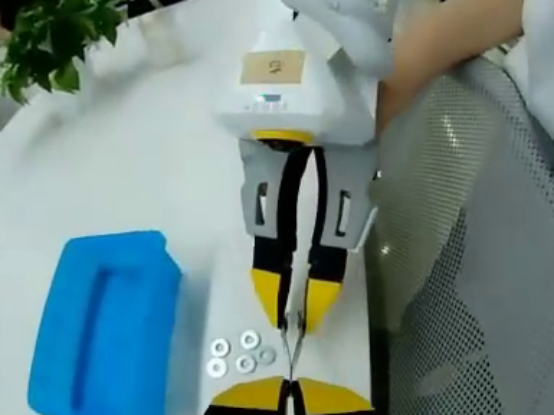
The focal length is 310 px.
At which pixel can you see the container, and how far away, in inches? (x=55, y=346), 8 in
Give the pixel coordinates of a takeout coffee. I don't see any takeout coffee in this image.
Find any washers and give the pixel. (x=246, y=363)
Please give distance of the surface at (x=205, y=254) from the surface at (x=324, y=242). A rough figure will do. 6 in
